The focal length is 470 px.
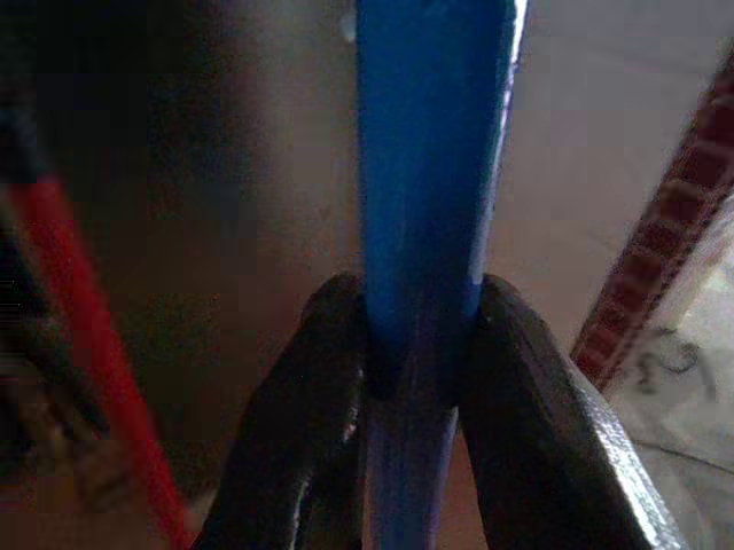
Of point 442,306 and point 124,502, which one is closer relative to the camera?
point 442,306

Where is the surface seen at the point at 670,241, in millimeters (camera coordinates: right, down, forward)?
(379, -36, 579)

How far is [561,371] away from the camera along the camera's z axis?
0.212 ft

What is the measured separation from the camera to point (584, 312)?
71.4 cm

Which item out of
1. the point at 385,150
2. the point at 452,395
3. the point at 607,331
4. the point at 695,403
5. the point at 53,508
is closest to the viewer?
the point at 385,150

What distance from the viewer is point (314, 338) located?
0.070 meters

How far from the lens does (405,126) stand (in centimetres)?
6.1

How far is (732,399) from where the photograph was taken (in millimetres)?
1047

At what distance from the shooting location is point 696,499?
87.5 centimetres

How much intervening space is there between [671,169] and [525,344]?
0.607 m

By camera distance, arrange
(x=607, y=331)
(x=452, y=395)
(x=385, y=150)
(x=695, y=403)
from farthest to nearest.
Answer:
(x=695, y=403)
(x=607, y=331)
(x=452, y=395)
(x=385, y=150)

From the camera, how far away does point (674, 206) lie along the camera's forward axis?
0.562 meters

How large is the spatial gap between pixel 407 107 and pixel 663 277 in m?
0.660

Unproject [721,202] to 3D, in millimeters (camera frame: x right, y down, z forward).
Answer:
(403, -77, 525)

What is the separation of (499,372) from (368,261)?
0.086ft

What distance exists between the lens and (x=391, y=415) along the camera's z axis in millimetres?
89

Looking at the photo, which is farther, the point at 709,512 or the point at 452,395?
the point at 709,512

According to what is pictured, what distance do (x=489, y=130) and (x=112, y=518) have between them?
103.4 cm

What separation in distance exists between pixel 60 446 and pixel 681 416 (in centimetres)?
126.4

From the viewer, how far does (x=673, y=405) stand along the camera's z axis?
3.363 feet

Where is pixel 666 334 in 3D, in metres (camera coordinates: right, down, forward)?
(0.771, 0.167, 1.190)

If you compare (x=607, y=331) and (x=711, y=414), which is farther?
(x=711, y=414)
